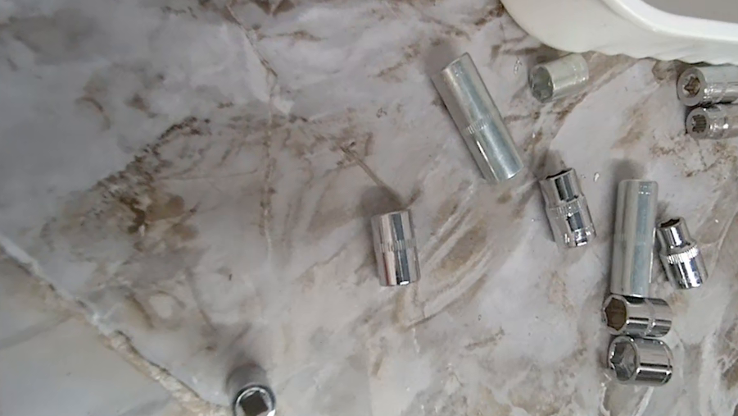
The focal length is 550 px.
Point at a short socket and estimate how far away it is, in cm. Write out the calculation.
Pixel: (569, 213)
Opposite edges: (556, 174), (578, 246)
Size in the image = √((578 - 556)² + (246 - 174)²) = 75 px
Physical size ≈ 2.9 cm
Distance = focal length · physical size / size in the image = 550 · 2.9 / 75 = 21.3 cm
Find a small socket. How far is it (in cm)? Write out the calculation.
Pixel: (635, 316)
Opposite edges: (603, 313), (670, 319)
Size in the image = √((670 - 603)² + (319 - 313)²) = 67 px
Physical size ≈ 2.8 cm
Distance = focal length · physical size / size in the image = 550 · 2.8 / 67 = 23.0 cm
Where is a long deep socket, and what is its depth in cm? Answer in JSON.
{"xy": [635, 193], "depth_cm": 24.1}
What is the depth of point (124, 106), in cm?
17.8
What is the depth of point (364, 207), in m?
0.208
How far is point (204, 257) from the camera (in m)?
0.187
